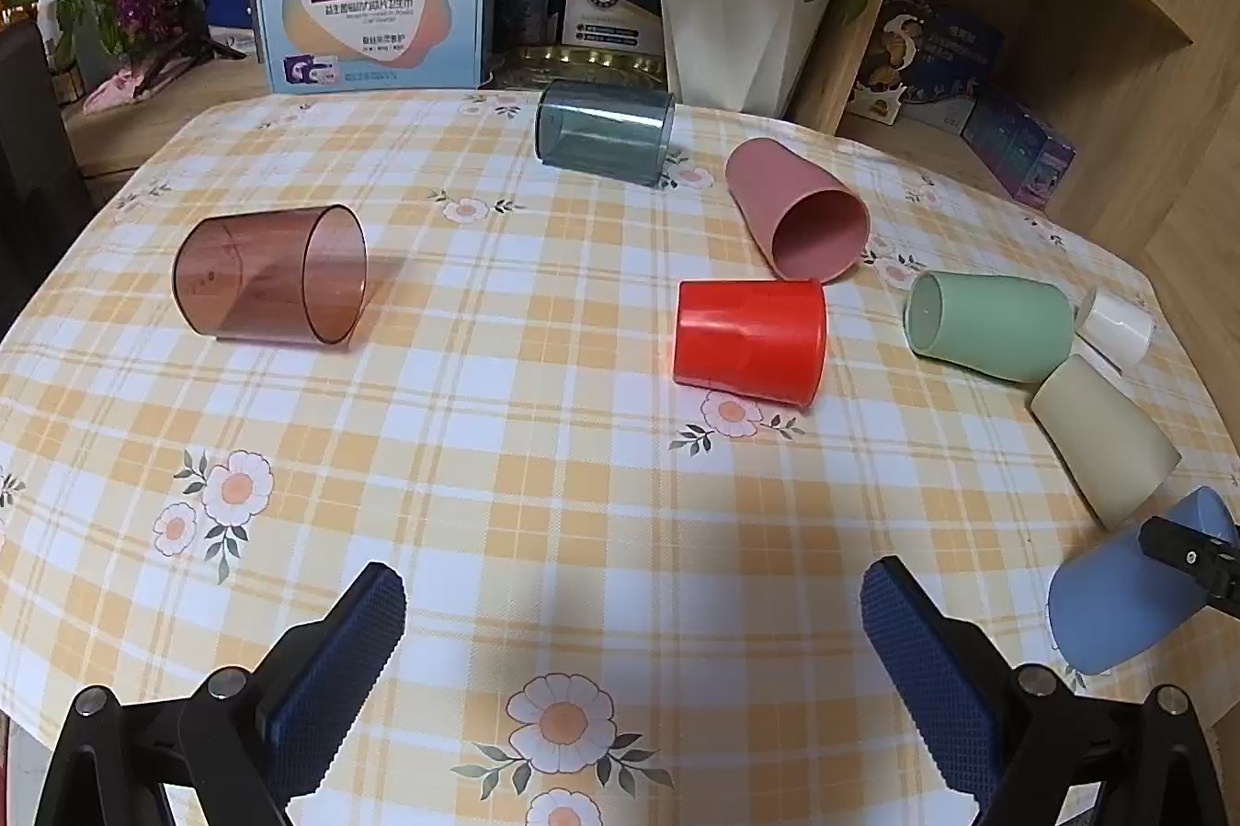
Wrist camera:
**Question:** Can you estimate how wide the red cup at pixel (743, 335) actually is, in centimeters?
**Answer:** Just about 6.7 cm.

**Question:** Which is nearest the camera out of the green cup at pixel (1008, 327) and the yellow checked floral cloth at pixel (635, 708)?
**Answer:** I'd say the yellow checked floral cloth.

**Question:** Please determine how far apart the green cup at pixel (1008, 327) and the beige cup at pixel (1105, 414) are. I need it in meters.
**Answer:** That's roughly 0.087 m.

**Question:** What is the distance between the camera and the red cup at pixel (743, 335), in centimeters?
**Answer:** 24.8 cm, roughly.

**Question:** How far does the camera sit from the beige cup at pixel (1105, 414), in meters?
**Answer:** It's about 0.258 m away.

